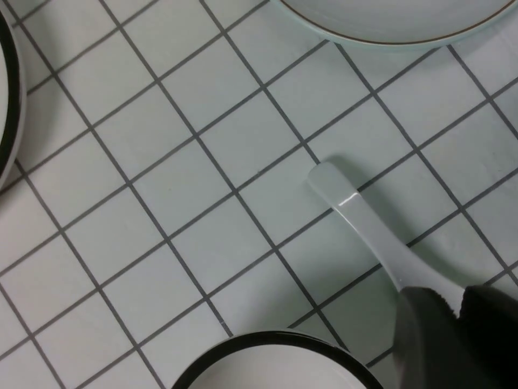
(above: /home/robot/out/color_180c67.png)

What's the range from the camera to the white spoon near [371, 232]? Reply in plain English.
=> The white spoon near [371, 232] sits 26.4 centimeters from the camera.
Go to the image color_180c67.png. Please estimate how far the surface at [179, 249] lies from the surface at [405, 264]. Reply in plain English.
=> A straight line from the surface at [179, 249] to the surface at [405, 264] would be 12.4 centimeters long.
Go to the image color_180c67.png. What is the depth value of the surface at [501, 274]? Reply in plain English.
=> Along the camera's viewing axis, the surface at [501, 274] is 26.0 centimeters out.
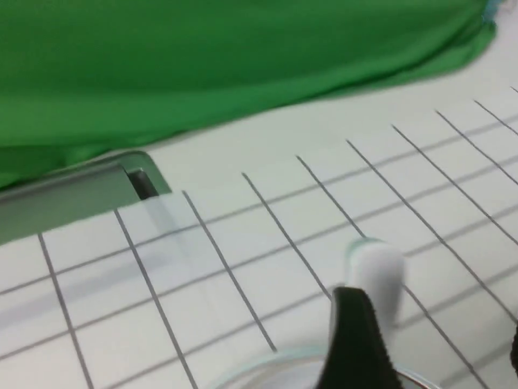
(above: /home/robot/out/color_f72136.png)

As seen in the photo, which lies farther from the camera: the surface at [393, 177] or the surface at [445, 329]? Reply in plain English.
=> When the surface at [393, 177] and the surface at [445, 329] are compared by camera distance, the farther is the surface at [393, 177].
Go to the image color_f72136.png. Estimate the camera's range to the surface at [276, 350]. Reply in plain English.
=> The range from the camera to the surface at [276, 350] is 26.6 centimeters.
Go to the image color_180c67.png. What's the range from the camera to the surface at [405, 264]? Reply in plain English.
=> The surface at [405, 264] is at a depth of 26.1 centimeters.
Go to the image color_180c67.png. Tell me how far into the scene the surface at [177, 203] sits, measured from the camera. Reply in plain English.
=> The distance from the camera to the surface at [177, 203] is 27.5 centimeters.
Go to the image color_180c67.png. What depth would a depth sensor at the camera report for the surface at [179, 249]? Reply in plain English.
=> The photo places the surface at [179, 249] at a depth of 27.3 centimeters.
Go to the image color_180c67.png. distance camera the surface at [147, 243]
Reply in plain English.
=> The distance from the camera to the surface at [147, 243] comes out to 27.5 centimeters.
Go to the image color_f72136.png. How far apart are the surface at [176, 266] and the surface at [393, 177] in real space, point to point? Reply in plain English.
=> The estimated distance from the surface at [393, 177] to the surface at [176, 266] is 17.3 centimeters.
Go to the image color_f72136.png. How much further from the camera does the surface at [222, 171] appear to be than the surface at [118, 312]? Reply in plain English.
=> The surface at [222, 171] is more remote from the camera than the surface at [118, 312] by 8.0 centimeters.
